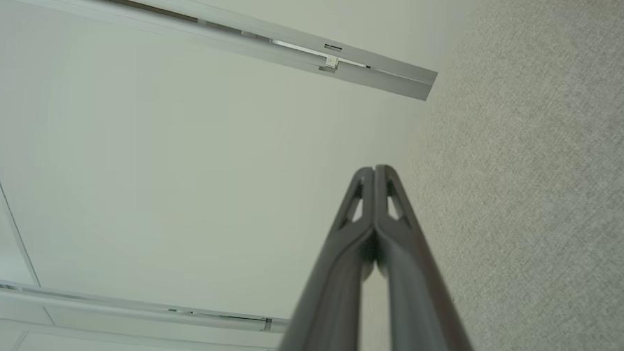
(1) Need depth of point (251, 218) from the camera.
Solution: About 103.9 cm.
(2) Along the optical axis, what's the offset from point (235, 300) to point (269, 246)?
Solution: About -18.6 cm.
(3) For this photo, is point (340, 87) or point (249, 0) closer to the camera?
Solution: Point (249, 0).
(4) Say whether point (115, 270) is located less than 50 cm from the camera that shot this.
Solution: No.
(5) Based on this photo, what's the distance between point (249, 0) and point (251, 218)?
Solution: About 59.9 cm.
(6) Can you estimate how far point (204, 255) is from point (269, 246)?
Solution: About 20.8 cm.
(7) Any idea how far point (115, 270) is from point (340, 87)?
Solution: About 95.8 cm.
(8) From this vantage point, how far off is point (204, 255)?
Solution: About 115.4 cm.
